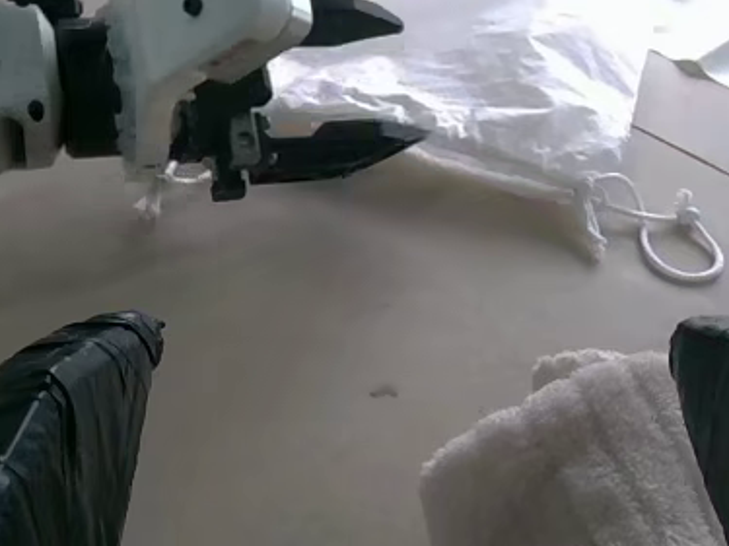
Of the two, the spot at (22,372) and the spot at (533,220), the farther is the spot at (533,220).
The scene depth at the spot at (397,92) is 33.4 centimetres.
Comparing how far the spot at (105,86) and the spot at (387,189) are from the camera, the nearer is the spot at (105,86).
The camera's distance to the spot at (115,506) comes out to 8.4 centimetres.
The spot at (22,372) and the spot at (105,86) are 18.6 centimetres apart.
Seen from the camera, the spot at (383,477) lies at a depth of 21.1 centimetres.
